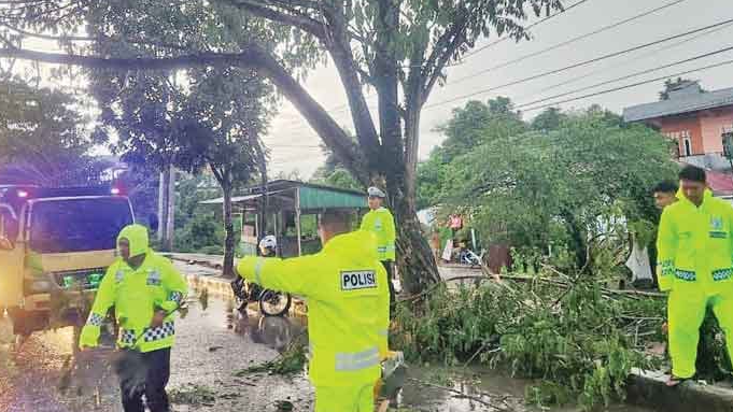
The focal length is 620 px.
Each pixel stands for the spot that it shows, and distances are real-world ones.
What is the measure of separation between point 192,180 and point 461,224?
125 ft

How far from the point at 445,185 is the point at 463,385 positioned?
11.4m

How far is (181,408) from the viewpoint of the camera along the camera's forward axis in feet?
19.8

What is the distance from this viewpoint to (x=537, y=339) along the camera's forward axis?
21.3ft

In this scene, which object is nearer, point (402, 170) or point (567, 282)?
point (567, 282)

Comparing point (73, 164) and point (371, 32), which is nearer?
point (371, 32)

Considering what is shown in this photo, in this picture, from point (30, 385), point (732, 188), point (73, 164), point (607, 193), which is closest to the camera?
point (30, 385)

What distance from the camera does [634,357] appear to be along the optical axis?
5.84 m

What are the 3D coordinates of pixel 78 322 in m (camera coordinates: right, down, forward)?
(-4.50, 1.81, 9.77)

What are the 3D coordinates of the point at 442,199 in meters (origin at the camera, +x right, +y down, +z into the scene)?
(2.05, -0.19, 16.85)

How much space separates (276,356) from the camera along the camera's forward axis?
826 centimetres

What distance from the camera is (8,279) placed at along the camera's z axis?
10.3 meters

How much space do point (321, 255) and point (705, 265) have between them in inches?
134

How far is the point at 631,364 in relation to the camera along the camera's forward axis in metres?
5.71

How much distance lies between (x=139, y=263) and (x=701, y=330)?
4800 millimetres

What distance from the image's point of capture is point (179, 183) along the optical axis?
49325mm

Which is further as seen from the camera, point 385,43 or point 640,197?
point 640,197

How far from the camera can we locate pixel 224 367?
7722 mm

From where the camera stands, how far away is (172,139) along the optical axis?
16.1m

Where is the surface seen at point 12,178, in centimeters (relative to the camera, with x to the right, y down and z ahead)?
(-1741, -139, 3035)

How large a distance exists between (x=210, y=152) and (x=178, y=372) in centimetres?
1004

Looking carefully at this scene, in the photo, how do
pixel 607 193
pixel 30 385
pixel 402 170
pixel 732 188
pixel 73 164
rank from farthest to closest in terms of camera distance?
pixel 73 164 → pixel 732 188 → pixel 607 193 → pixel 402 170 → pixel 30 385

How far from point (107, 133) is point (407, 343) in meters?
12.0
